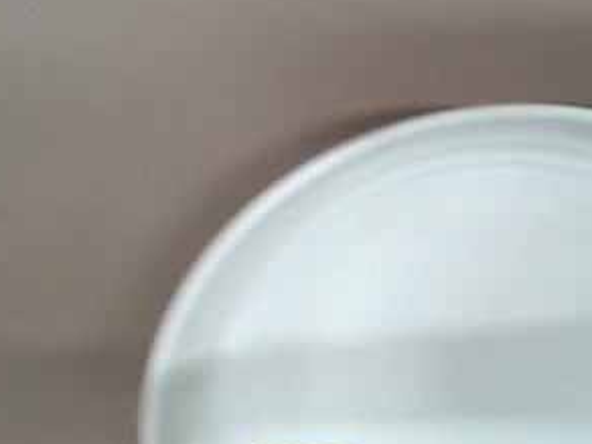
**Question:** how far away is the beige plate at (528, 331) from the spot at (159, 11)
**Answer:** Approx. 13.4 cm

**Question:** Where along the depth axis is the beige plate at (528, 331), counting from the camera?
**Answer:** Approx. 22.3 cm

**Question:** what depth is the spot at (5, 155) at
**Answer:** Approx. 22.1 cm

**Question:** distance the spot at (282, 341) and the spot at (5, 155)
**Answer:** Approx. 9.2 cm

